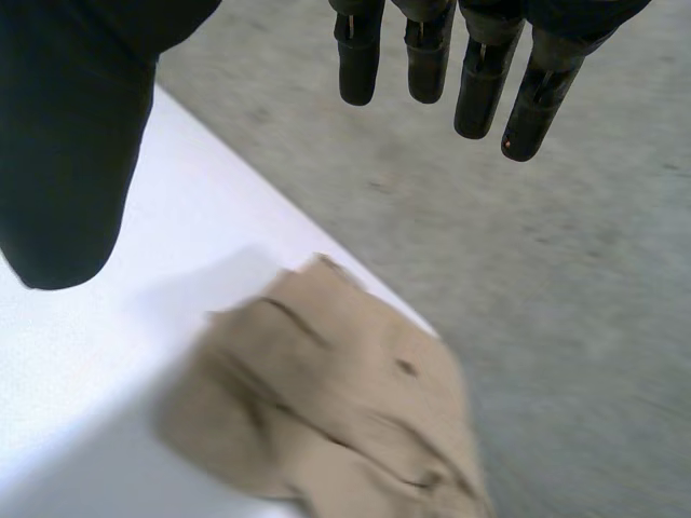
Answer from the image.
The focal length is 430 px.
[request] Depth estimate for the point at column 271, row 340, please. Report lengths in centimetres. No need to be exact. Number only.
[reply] 27
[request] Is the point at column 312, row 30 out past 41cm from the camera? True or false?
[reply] true
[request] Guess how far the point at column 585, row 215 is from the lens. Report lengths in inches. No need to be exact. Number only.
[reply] 23
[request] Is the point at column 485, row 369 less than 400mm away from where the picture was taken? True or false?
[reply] false
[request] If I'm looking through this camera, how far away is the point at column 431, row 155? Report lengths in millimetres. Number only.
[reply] 609
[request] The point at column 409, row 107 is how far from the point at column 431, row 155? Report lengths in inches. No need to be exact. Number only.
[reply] 3
